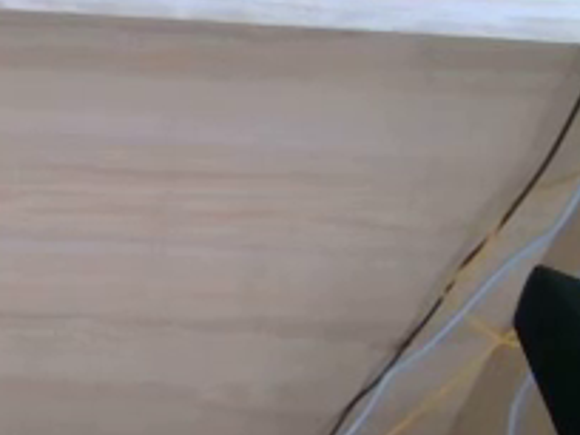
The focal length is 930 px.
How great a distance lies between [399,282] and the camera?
104.9cm

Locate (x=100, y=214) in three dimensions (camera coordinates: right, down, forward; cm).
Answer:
(-18.0, -0.2, 91.1)

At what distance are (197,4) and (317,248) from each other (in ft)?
2.57

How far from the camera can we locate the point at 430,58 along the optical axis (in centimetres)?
88.5

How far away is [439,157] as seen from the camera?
3.117 ft

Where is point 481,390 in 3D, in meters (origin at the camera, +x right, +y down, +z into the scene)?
(0.221, 0.206, 1.156)

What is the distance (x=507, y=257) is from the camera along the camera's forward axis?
103.1cm

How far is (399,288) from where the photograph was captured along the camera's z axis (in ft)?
3.46

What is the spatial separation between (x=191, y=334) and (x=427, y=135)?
32.4cm

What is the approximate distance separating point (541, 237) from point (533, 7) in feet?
2.66

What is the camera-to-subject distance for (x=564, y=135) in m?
0.95

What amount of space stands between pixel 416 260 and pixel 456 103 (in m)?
0.19

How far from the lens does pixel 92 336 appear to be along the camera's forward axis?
101.5 centimetres

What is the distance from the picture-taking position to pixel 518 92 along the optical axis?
918mm

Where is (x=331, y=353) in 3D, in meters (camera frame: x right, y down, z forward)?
(0.047, 0.158, 1.104)

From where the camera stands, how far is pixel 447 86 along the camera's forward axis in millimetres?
898

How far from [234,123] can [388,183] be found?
0.17 meters
